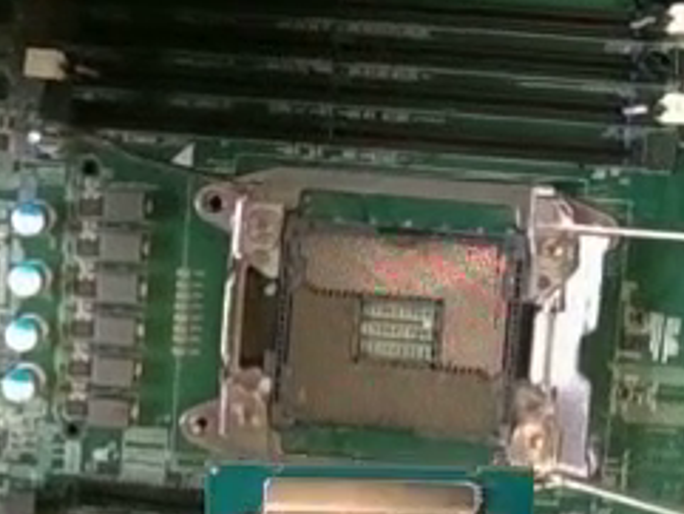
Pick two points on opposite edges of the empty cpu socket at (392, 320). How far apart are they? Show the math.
Real size ≈ 8.7 cm
Opposite edges: (225, 308), (585, 335)
Apparent size = √((585 − 225)² + (335 − 308)²) = 361 px
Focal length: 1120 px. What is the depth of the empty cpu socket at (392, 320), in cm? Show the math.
Distance from the camera = focal length × real size ÷ apparent size = 1120 × 8.7 ÷ 361 = 27.0 cm
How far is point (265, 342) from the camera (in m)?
0.279
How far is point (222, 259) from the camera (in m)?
0.282
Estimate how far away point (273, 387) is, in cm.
27.8
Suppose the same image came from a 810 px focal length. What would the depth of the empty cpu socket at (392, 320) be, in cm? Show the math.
Distance from the camera = focal length × real size ÷ apparent size = 810 × 8.7 ÷ 361 = 19.5 cm
